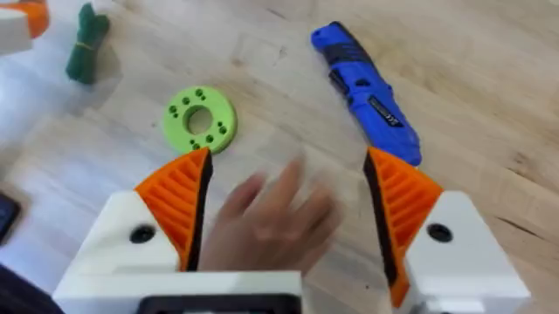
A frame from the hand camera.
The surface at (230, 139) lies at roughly 43cm from the camera.
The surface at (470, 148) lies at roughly 42cm from the camera.
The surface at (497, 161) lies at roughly 42cm from the camera.
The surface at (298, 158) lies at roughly 45cm from the camera.
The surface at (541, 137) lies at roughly 41cm from the camera.
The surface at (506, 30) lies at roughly 38cm from the camera.
